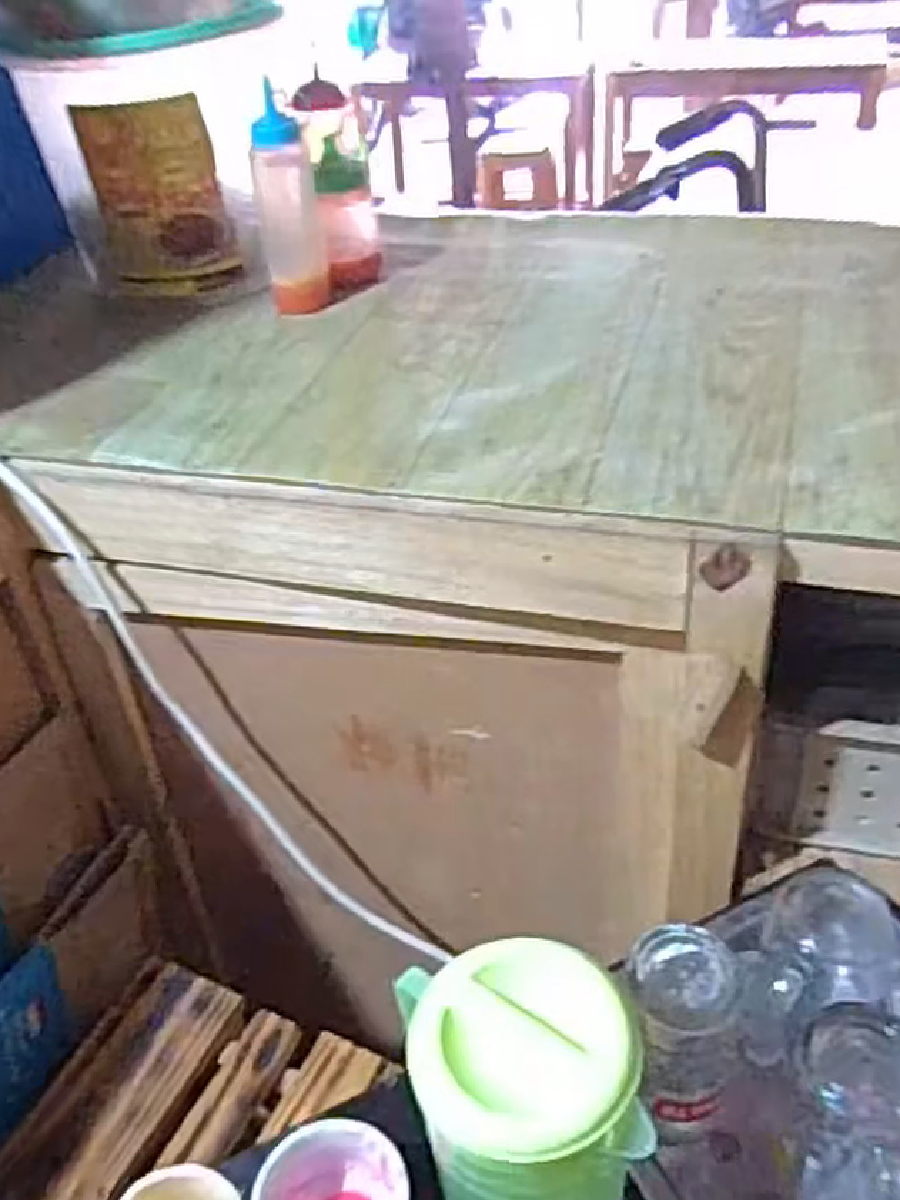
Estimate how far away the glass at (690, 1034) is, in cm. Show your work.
Opposite edges: (665, 924), (701, 1138)
Physical span ≈ 13.3 cm
Span in pixels = √((701 - 665)² + (1138 - 924)²) = 217 px
Focal length ≈ 1050 px
Depth = focal length × physical span / span in pixels = 1050 × 13.3 / 217 = 64.4 cm
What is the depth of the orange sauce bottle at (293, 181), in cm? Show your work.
Opposite edges: (264, 77), (308, 314)
Physical span ≈ 22.2 cm
Span in pixels = √((308 - 264)² + (314 - 77)²) = 241 px
Depth = focal length × physical span / span in pixels = 1050 × 22.2 / 241 = 96.7 cm
